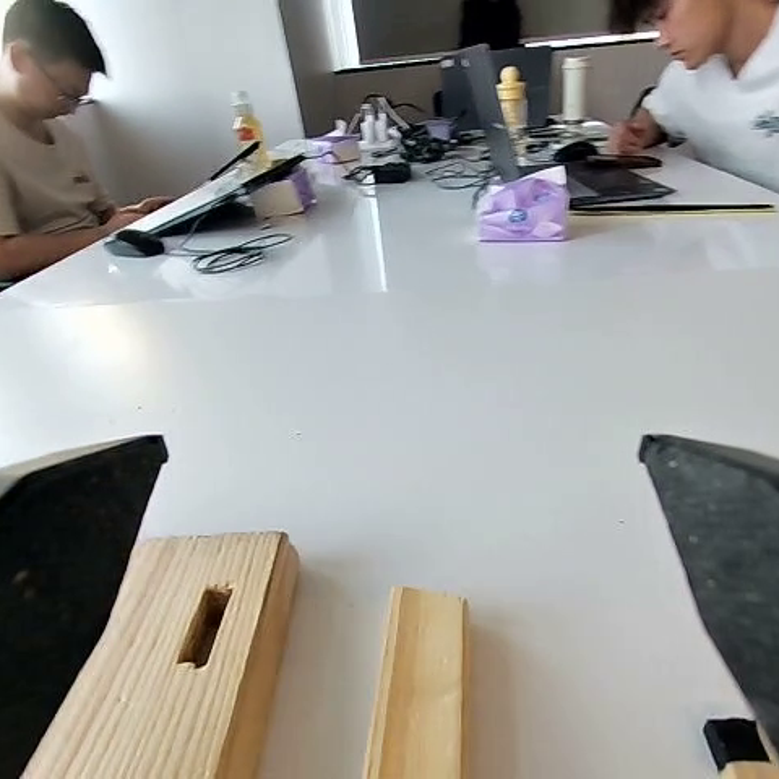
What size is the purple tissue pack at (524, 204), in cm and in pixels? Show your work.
True size ≈ 11.8 cm
Opposite edges: (479, 204), (567, 204)
Size in the image = 567 - 479 = 88 px
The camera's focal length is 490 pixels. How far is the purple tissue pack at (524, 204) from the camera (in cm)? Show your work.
Distance = focal length × true size / size in the image = 490 × 11.8 / 88 = 65.7 cm
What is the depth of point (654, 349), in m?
0.410
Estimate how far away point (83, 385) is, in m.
0.444
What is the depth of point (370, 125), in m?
1.410
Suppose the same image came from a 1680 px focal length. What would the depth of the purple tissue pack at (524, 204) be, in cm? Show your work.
Distance = focal length × true size / size in the image = 1680 × 11.8 / 88 = 225.3 cm
